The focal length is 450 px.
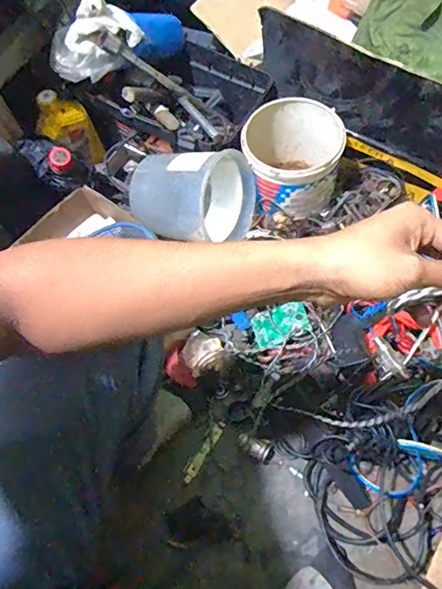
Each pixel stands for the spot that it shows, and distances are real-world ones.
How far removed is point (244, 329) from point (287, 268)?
1.703 ft

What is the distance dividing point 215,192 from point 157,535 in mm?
623

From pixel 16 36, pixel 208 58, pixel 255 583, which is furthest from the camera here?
pixel 208 58

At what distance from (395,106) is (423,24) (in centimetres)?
12.8

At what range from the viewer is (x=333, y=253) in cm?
32.5

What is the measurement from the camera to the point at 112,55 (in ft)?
2.550

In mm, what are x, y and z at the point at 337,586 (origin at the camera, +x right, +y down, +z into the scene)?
(179, 448, 684)

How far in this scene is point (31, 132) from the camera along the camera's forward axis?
2.748 feet

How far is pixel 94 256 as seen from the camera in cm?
33.1

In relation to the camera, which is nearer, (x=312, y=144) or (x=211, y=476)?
(x=211, y=476)

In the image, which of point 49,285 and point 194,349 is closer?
point 49,285

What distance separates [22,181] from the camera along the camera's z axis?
0.793m

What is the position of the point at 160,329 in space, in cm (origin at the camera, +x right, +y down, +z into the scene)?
(-4.6, 2.7, 34.0)

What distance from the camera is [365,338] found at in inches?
29.98

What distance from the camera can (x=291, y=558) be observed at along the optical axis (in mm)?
719

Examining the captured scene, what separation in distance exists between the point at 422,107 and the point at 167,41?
50.7 centimetres

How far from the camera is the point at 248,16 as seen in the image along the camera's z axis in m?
0.900

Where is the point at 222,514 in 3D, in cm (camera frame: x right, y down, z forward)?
(0.3, 37.3, 75.5)

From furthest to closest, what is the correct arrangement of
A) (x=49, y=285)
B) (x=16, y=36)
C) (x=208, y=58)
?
(x=208, y=58) > (x=16, y=36) > (x=49, y=285)

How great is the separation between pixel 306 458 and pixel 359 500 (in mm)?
111

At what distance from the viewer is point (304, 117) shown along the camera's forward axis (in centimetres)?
89.2

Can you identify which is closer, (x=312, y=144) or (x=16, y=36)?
(x=16, y=36)

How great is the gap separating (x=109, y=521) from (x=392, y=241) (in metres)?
0.652
